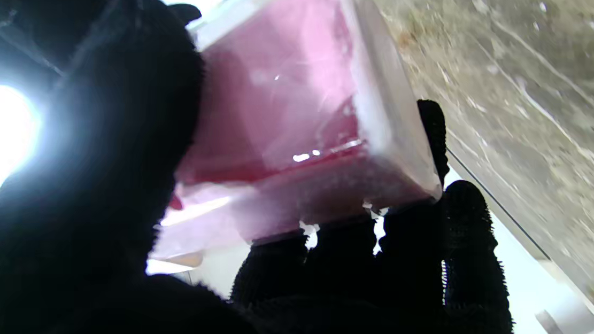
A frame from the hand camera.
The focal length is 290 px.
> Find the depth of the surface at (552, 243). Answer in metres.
0.35 m
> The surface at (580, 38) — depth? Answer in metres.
0.14 m
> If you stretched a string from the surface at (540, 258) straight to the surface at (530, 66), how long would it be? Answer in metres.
0.41 m
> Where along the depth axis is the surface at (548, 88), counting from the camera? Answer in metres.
0.18 m
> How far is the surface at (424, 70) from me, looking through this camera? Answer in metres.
0.36 m
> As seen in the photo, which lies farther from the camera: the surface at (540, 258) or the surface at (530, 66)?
the surface at (540, 258)
